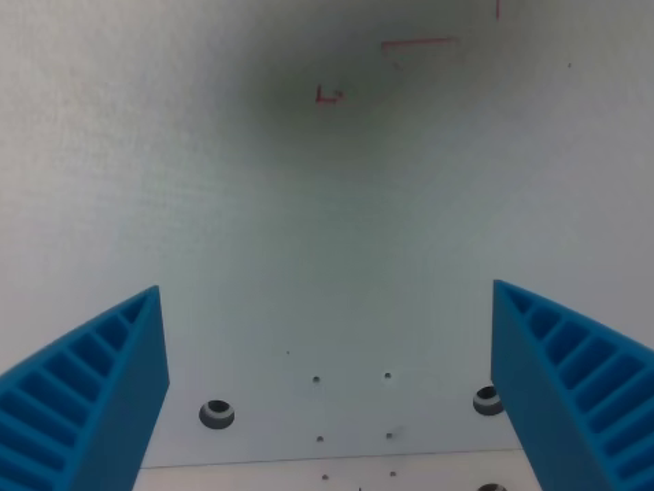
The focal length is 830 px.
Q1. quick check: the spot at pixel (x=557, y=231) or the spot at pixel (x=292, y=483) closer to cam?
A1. The spot at pixel (x=557, y=231) sits closer.

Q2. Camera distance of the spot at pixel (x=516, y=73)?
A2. I'd say 34.4cm.

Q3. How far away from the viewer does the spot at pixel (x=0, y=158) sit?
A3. Close to 35.3cm.

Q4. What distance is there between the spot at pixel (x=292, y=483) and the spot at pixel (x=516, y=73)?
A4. Roughly 23.9cm.

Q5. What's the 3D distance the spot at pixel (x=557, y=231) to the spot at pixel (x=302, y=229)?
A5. Just about 11.7cm.

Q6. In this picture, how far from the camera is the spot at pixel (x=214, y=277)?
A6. Estimated at 38.7cm.

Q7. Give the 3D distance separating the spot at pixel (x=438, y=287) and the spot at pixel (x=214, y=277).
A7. I get 10.6cm.

